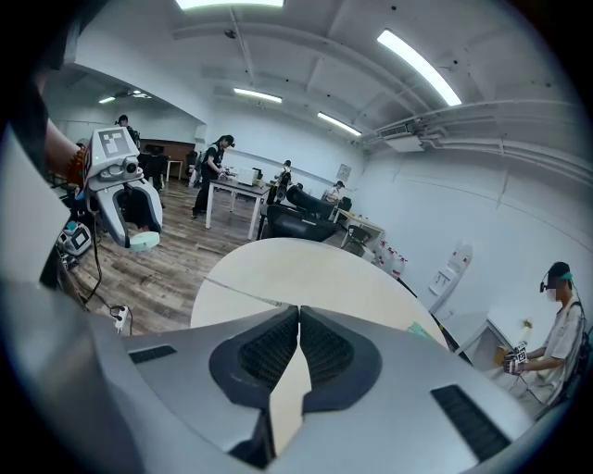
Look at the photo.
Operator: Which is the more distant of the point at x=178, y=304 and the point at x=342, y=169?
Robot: the point at x=342, y=169
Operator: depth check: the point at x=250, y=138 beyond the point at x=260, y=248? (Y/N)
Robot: Y
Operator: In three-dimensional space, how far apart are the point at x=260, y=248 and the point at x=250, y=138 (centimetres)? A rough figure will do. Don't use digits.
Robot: four hundred seventy-nine centimetres
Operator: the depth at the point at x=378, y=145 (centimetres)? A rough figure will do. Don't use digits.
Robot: three hundred eighty centimetres
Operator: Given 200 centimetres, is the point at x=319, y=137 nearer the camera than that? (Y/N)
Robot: N
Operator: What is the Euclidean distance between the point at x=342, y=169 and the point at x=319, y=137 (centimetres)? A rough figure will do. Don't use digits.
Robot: one hundred thirty-eight centimetres
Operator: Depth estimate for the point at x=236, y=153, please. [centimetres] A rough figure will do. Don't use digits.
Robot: three hundred ninety-seven centimetres
